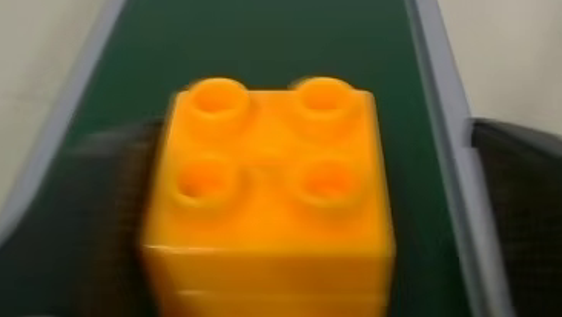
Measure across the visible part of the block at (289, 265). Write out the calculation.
Real size ≈ 3.2 cm
Endpoints: (146, 265), (392, 265)
Apparent size = 392 - 146 = 246 px
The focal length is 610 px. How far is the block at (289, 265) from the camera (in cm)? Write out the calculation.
Distance = focal length * real size / apparent size = 610 * 3.2 / 246 = 7.9 cm
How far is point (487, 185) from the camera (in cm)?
9.8
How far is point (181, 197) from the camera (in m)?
0.082
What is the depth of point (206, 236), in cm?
7.9
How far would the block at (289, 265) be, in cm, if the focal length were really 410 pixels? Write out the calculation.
Distance = focal length * real size / apparent size = 410 * 3.2 / 246 = 5.3 cm
